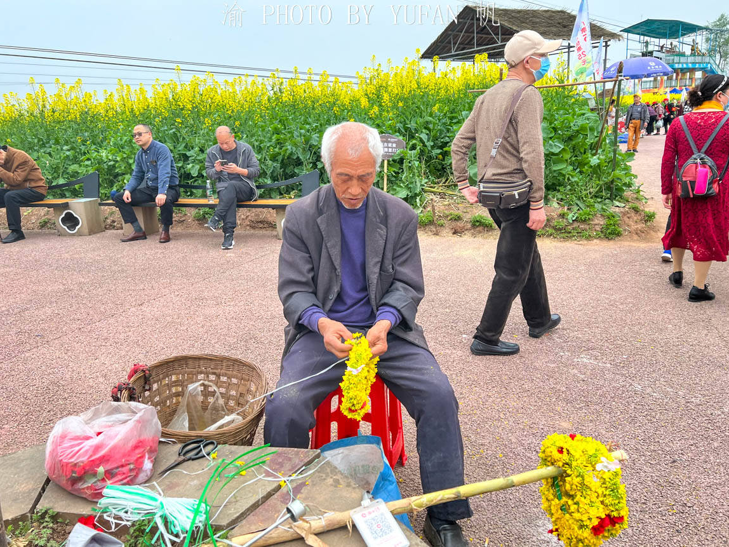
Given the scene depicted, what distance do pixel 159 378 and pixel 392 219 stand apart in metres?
1.37

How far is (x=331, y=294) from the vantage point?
245 cm

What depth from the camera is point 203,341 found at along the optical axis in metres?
4.25

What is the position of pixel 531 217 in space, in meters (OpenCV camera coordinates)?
(1.07, -0.36, 3.47)

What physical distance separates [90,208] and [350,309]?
25.1ft

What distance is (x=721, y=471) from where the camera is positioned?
8.35 feet

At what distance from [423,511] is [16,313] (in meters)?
4.43

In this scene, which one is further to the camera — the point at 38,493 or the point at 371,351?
the point at 371,351

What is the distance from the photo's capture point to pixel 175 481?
1.76 m

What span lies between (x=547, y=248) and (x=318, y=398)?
5.21 m

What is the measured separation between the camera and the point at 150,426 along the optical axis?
186 cm

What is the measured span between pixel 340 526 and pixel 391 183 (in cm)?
731

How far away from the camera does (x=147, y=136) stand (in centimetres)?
774

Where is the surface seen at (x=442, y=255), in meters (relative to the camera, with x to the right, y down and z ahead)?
(0.96, -0.22, 6.64)

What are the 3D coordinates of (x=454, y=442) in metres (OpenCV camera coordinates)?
(0.36, 0.67, 2.15)

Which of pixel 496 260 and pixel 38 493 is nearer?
pixel 38 493

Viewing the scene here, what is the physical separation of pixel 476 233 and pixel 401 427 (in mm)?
5306

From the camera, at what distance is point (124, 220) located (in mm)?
8119

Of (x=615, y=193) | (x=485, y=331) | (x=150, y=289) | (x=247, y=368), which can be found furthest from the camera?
(x=615, y=193)

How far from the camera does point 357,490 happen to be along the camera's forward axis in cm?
171

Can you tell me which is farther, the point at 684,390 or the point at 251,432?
the point at 684,390

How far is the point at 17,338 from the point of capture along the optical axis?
14.4 feet

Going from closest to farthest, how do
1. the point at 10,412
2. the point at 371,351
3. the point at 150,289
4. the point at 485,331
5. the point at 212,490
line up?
the point at 212,490
the point at 371,351
the point at 10,412
the point at 485,331
the point at 150,289
